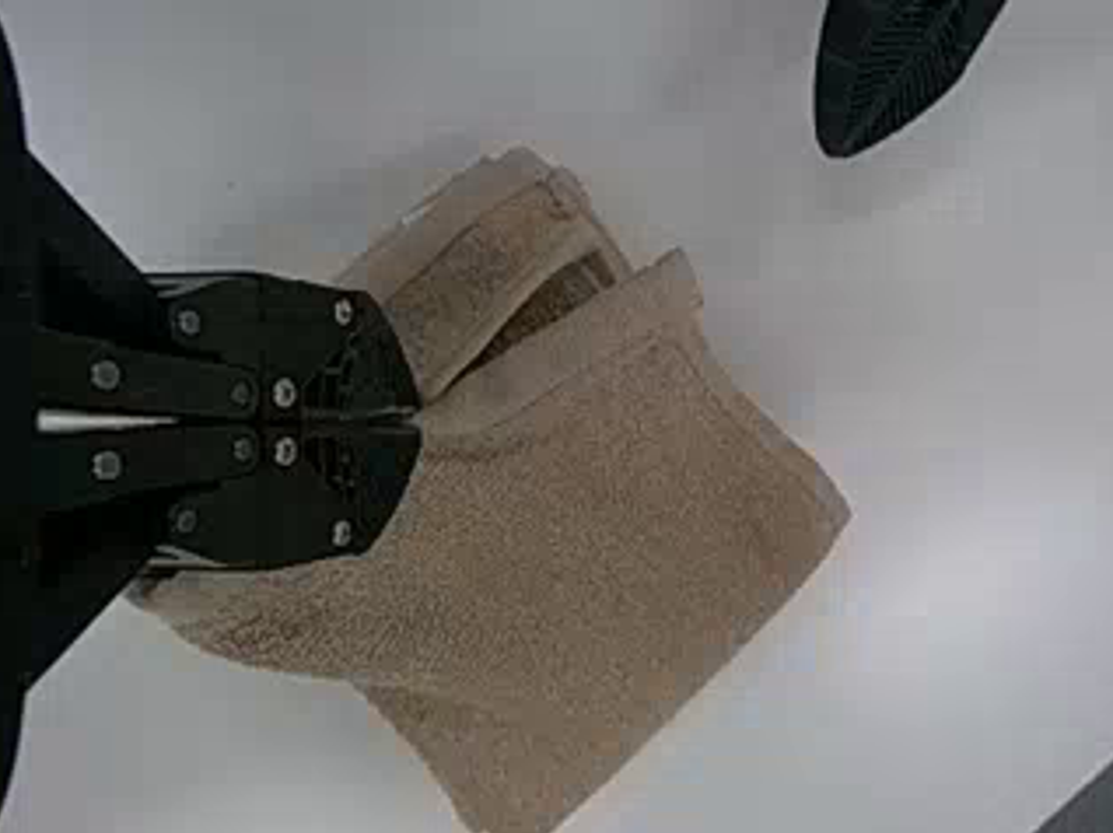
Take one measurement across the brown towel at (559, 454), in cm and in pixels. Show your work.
True span ≈ 19.7 cm
Endpoints: (386, 712), (685, 268)
Span in the image = √((685 - 386)² + (712 - 268)²) = 535 px
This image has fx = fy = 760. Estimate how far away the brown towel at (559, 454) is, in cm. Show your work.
Depth = focal length × true span / span in the image = 760 × 19.7 / 535 = 28.0 cm
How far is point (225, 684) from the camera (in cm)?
27.1
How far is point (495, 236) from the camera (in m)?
0.26
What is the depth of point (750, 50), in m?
0.34
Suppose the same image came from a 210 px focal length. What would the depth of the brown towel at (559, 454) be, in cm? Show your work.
Depth = focal length × true span / span in the image = 210 × 19.7 / 535 = 7.7 cm
